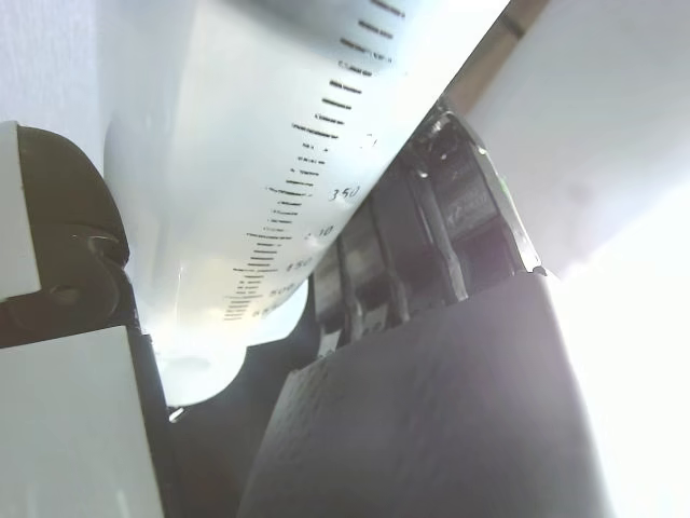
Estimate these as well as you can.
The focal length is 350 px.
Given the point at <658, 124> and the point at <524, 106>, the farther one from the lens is the point at <524, 106>.
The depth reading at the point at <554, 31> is 15.4 inches.
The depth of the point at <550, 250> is 18.9 inches.
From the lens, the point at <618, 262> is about 17.2 inches away.
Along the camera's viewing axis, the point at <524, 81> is 17.0 inches out.
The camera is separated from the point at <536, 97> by 16.9 inches.
